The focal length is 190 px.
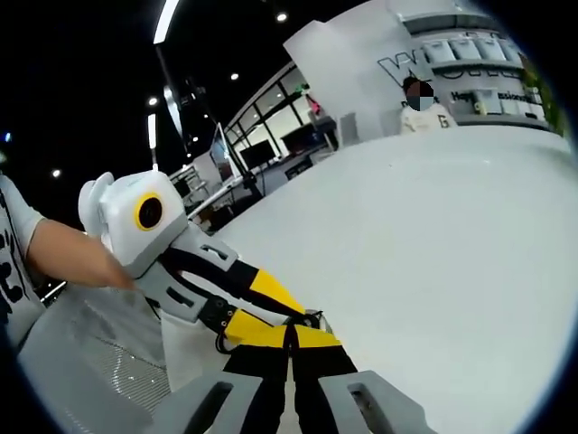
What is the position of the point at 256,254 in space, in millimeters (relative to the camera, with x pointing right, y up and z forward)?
(-58, -43, 320)

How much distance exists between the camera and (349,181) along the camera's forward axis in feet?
1.376

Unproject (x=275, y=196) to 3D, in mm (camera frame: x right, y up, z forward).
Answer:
(-51, 109, 632)

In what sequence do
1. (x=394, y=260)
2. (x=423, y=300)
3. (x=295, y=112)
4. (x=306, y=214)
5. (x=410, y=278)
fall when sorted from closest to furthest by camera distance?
(x=423, y=300) < (x=410, y=278) < (x=394, y=260) < (x=306, y=214) < (x=295, y=112)

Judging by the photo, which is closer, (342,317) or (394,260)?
(342,317)

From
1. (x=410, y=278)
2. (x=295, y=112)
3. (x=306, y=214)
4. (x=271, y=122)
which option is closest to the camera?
(x=410, y=278)

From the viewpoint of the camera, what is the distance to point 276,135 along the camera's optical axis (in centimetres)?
360.1

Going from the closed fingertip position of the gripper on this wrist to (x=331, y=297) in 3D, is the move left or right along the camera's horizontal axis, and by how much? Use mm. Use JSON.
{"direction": "right", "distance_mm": 34}

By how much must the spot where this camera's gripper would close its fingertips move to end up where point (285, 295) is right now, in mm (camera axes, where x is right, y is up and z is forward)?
(-8, 11, 17)

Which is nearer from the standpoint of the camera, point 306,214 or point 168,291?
point 168,291

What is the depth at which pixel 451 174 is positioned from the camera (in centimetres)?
22.7

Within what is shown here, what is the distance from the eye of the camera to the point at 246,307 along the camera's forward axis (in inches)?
8.19

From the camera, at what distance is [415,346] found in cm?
9.0

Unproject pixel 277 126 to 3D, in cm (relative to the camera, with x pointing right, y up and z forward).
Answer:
(-26.9, 207.8, 345.4)

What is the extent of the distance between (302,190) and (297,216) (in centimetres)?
18.7

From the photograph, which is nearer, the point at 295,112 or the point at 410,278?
the point at 410,278

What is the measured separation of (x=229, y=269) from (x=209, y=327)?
5.0 cm

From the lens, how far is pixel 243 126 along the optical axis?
3.966 meters

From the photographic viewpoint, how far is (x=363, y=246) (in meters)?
0.208

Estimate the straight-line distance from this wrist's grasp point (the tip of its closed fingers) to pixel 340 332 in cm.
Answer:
4.0

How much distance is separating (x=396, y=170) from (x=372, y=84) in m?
1.939

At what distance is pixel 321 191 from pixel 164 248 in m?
0.376

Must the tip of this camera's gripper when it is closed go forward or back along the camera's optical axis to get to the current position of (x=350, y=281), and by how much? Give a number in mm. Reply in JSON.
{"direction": "forward", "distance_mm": 48}

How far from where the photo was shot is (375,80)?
1.439 meters

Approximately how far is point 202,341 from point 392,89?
2382 mm

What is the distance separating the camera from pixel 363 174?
1.376 feet

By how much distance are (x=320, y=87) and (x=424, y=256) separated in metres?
2.535
